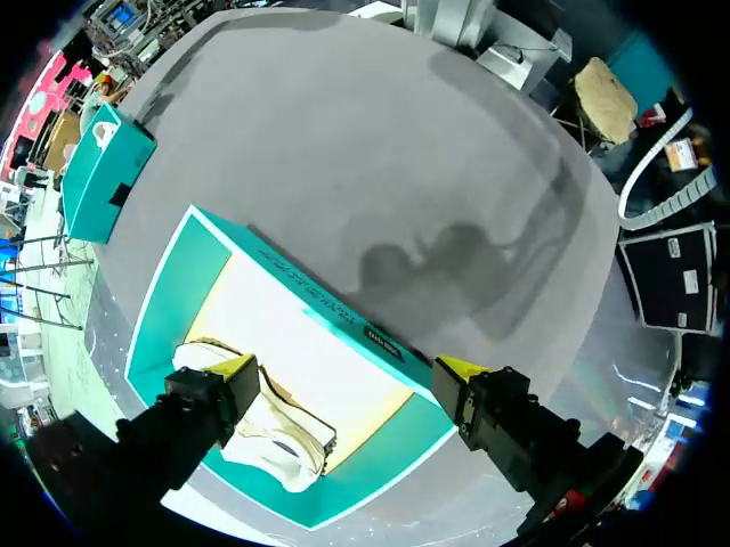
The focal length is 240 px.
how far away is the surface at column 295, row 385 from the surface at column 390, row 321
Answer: 7.0 inches
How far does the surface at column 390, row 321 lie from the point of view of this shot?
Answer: 13.4 inches
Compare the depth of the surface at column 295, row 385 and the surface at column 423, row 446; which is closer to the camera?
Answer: the surface at column 423, row 446
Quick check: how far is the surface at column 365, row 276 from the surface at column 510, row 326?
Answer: 10.0 inches
